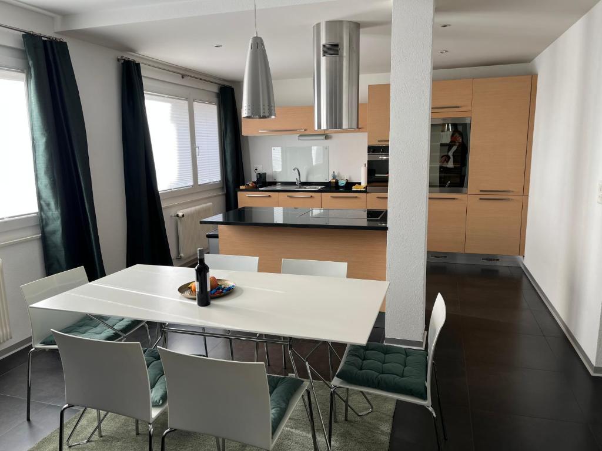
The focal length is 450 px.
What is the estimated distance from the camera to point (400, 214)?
129 inches

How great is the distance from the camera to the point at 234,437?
1.75m

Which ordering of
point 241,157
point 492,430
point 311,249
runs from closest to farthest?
point 492,430, point 311,249, point 241,157

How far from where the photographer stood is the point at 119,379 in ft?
6.17

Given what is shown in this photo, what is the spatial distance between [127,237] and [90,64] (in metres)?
1.71

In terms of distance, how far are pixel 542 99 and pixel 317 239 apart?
312cm

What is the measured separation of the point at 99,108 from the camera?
4340mm

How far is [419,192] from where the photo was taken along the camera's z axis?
126 inches

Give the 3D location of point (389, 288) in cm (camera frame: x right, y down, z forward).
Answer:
(67, 48, 340)

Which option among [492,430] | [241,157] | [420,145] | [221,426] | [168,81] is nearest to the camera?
[221,426]

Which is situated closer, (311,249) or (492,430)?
(492,430)

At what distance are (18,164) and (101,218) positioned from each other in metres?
0.96

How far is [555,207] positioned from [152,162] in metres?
4.08

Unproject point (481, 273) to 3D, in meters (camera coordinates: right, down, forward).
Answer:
(2.19, 0.59, 5.46)

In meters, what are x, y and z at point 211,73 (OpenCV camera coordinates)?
(-1.24, -2.10, 6.23)

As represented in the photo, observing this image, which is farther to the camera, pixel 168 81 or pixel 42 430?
pixel 168 81

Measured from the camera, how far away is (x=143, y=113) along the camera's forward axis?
472cm

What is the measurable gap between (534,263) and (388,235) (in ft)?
8.45

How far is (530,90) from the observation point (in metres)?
5.32

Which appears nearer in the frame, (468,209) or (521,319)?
(521,319)

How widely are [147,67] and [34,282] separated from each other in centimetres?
317

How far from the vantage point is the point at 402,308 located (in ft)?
11.1

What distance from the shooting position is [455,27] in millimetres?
3908
